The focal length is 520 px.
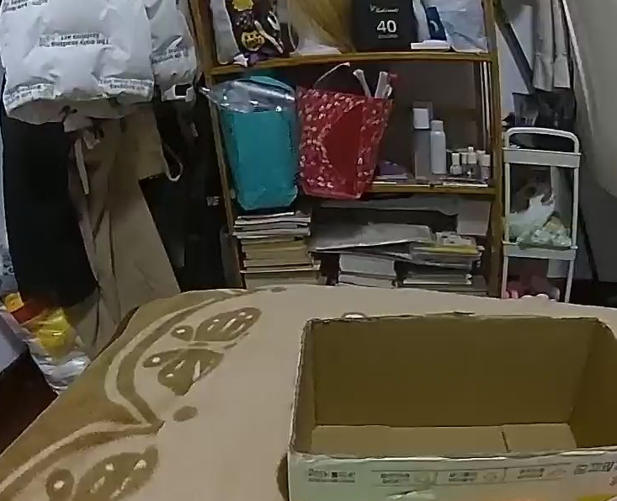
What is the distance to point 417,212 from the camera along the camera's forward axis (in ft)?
4.42

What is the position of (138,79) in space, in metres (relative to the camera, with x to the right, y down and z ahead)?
(-0.316, -0.349, 0.950)

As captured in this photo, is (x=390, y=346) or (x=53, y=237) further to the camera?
(x=53, y=237)

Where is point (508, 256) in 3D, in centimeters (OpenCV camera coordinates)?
(50.1, -0.4, 123.8)

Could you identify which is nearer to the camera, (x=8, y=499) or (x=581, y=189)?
(x=8, y=499)

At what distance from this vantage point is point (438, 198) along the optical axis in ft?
4.32

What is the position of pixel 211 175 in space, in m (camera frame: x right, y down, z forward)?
(-0.251, -0.204, 1.363)

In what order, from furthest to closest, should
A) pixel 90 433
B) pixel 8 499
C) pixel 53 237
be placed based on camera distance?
pixel 53 237
pixel 90 433
pixel 8 499

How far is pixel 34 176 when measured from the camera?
3.496 feet

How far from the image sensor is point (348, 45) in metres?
1.22

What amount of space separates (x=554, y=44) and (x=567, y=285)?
0.62 meters

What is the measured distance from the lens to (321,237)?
1.35m

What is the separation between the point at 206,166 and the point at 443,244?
64.8 centimetres

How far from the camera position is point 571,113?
1161 millimetres

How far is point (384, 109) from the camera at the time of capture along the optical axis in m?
1.15

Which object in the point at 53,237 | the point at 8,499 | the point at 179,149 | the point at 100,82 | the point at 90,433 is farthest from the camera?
the point at 179,149

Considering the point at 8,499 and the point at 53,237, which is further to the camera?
the point at 53,237

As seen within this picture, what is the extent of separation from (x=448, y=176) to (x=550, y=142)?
28.9 cm

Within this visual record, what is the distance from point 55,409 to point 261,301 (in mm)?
312

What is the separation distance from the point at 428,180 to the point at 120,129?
76.1 centimetres

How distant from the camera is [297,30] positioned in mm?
1231

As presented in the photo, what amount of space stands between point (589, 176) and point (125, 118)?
128.1 centimetres

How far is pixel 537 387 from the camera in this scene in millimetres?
402
